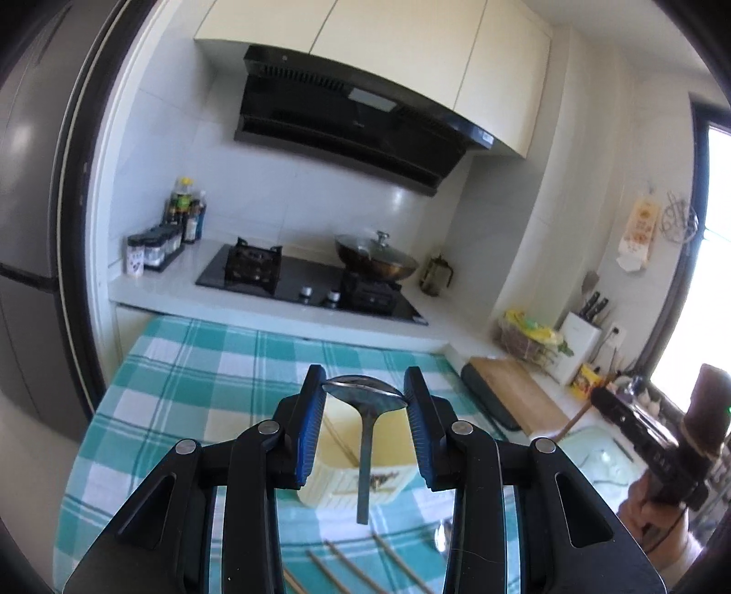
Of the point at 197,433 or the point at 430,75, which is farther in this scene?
the point at 430,75

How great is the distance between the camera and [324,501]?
0.31 meters

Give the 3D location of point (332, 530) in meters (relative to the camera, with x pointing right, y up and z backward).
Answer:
(-0.042, -0.318, -0.298)

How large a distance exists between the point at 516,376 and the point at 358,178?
974 mm

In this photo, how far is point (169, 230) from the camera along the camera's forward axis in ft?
2.39

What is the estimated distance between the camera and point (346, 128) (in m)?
0.89

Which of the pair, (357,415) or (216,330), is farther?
(216,330)

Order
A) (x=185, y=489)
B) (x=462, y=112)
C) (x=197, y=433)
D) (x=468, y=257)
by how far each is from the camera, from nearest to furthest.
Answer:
(x=185, y=489) → (x=197, y=433) → (x=462, y=112) → (x=468, y=257)

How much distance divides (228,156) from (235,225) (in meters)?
0.30

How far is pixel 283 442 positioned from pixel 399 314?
887 millimetres

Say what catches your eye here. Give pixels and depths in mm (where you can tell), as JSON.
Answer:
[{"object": "metal spoon", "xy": [364, 407], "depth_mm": 111}, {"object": "green checked tablecloth", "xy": [206, 379], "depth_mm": 480}, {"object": "knife block", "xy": [577, 340], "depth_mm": 783}, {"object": "chopstick", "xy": [340, 440], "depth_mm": 366}, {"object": "cream utensil holder", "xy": [352, 485]}]

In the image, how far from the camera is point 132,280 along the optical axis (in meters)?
0.57

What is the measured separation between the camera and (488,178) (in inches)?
42.74

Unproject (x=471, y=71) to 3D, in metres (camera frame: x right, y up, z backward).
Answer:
(0.378, 0.804, -0.679)

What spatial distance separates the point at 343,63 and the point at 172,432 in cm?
97.5

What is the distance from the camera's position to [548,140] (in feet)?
2.50

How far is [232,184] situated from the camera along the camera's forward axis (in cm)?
99.9

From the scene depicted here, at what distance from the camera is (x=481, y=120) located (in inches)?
30.43
